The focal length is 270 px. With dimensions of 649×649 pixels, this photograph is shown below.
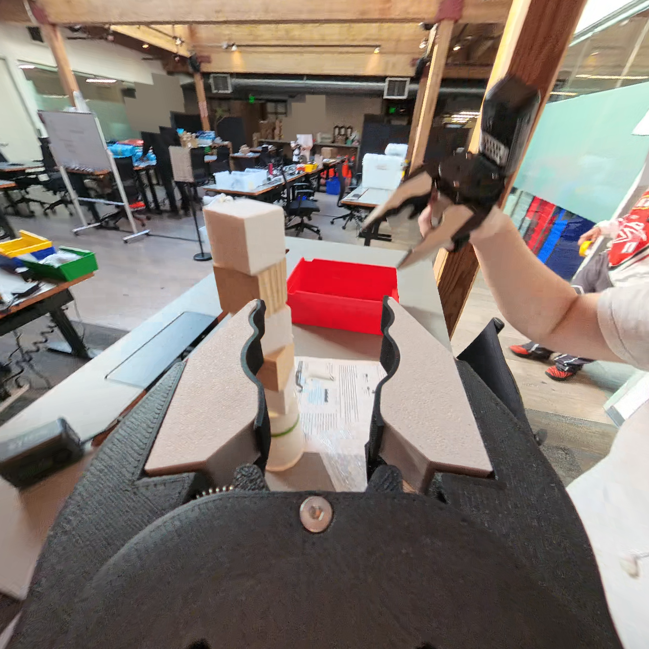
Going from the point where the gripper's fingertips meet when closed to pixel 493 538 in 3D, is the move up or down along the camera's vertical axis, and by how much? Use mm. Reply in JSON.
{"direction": "down", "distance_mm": 52}

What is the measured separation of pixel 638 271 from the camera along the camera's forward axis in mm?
1584

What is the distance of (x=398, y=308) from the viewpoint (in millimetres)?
120

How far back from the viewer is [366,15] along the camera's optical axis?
13.804ft

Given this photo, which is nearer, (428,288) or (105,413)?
(105,413)

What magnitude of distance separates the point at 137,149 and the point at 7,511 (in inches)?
236.71

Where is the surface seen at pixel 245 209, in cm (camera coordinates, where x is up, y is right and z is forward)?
(9.6, -6.6, 22.8)

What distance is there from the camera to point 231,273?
0.809 feet

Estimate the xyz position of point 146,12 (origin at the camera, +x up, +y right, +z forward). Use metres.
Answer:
(5.297, -3.029, 4.625)

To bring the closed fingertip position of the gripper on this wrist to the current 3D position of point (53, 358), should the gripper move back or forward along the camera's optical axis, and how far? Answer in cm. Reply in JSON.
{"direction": "forward", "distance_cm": 182.2}

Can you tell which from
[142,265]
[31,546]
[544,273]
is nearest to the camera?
[31,546]

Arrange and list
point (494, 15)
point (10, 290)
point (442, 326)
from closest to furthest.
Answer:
point (442, 326), point (10, 290), point (494, 15)

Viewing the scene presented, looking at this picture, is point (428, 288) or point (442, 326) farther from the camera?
point (428, 288)

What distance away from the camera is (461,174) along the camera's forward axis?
314 mm

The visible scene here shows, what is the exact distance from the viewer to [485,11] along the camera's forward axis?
3964 mm

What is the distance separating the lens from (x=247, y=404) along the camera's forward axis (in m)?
0.076

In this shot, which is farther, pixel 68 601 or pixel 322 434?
pixel 322 434

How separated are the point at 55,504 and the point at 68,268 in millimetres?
1665

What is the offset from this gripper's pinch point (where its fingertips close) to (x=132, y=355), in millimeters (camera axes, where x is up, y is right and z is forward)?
(-80, -413, 435)

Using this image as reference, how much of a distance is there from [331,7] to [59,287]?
5.650 m

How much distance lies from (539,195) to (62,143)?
5.968 m

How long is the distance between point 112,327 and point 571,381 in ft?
11.973

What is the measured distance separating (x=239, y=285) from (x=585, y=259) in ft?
9.462

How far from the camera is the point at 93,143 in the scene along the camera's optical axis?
3.407 metres

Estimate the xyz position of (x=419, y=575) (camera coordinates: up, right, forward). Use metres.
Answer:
(-0.040, 0.015, 0.043)

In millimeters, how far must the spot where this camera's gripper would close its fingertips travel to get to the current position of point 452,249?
242

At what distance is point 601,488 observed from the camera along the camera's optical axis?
40.0 centimetres
